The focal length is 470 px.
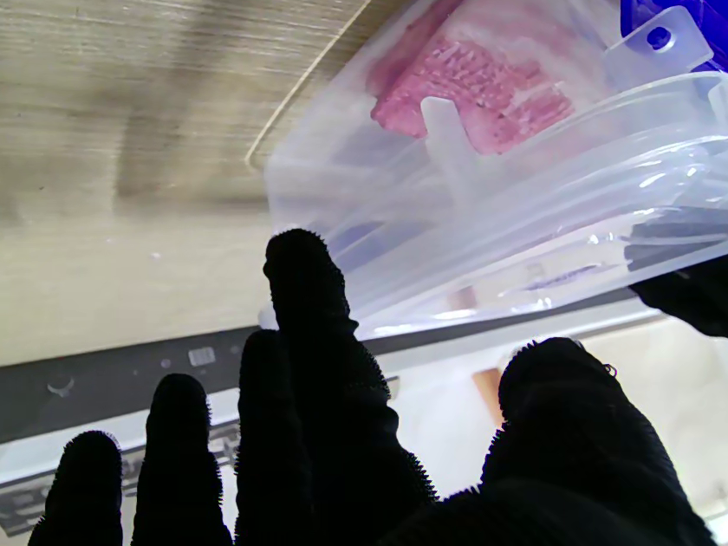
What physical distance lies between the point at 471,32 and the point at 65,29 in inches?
3.89

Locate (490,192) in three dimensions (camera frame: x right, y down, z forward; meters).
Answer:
(0.025, -0.016, 0.102)

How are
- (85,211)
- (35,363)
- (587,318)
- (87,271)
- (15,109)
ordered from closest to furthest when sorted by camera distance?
1. (15,109)
2. (85,211)
3. (87,271)
4. (35,363)
5. (587,318)

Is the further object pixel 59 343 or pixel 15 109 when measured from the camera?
pixel 59 343

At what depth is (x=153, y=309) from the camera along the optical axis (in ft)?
1.127

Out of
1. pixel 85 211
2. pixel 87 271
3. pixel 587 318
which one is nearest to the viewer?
pixel 85 211

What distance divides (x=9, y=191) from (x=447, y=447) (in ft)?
1.920

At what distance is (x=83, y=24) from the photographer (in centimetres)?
10.4

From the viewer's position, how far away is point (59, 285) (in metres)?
0.246

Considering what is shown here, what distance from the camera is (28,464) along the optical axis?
36.8cm

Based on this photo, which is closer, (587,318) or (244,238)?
(244,238)

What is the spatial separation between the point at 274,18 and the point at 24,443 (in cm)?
42.7

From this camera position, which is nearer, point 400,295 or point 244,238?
point 400,295

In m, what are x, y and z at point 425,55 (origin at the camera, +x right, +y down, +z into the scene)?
(0.016, -0.058, 0.130)

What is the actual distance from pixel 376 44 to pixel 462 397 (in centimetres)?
59.0

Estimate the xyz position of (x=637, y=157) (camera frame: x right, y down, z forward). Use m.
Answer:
(0.048, -0.020, 0.091)

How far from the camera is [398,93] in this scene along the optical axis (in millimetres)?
140

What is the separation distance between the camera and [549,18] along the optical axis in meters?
0.119

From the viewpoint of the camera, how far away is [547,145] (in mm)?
95

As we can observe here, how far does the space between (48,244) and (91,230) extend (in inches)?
0.88

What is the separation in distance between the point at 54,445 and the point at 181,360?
0.458 ft

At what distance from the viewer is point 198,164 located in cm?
17.5

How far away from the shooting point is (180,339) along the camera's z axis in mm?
484
